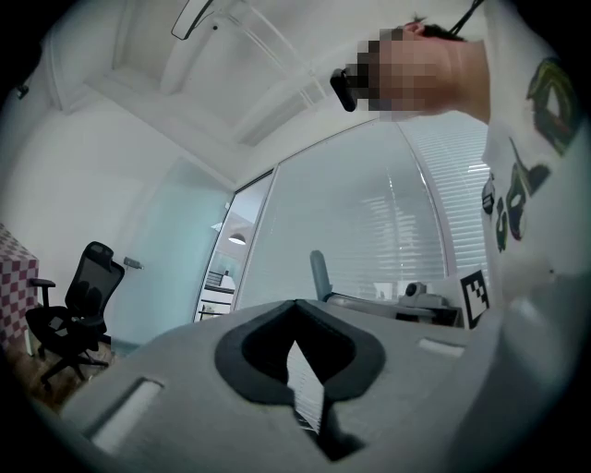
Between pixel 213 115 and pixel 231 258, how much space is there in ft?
8.51

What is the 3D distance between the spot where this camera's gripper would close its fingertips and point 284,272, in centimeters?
67.9

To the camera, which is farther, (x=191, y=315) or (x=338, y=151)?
(x=191, y=315)

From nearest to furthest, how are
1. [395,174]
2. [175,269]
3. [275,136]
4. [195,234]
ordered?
[395,174], [175,269], [195,234], [275,136]

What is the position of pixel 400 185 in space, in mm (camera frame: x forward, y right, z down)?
(546, 496, -234)

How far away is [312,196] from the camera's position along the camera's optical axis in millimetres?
877

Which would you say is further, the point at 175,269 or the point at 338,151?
the point at 175,269

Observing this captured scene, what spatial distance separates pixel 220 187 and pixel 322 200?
1759mm

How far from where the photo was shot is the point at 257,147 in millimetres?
2353

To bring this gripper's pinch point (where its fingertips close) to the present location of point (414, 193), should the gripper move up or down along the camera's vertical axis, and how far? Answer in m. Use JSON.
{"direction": "up", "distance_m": 0.235}

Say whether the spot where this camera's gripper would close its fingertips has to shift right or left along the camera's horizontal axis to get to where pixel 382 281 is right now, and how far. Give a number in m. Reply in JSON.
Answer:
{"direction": "right", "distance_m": 0.324}

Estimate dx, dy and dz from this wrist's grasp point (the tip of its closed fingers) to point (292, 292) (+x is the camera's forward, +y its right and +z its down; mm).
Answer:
(575, -22, 244)

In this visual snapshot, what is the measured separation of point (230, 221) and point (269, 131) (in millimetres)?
1773

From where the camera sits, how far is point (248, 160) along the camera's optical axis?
91.53 inches

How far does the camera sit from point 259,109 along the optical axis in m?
1.76

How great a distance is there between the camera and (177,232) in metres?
1.40

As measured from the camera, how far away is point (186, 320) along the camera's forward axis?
1319mm

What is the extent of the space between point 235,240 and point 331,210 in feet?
6.21

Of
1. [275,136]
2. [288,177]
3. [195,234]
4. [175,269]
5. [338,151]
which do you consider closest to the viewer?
[338,151]

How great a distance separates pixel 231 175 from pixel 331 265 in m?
2.25

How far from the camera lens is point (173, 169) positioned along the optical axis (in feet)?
4.47

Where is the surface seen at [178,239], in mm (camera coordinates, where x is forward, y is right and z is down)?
(1403, -1413, 62)

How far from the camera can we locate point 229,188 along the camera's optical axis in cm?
200.7

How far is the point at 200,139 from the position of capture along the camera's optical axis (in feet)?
5.62

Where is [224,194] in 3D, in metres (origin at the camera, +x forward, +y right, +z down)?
(1.945, -1.068, -0.613)

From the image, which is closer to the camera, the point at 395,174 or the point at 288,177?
the point at 395,174

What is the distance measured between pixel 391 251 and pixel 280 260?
23.24 inches
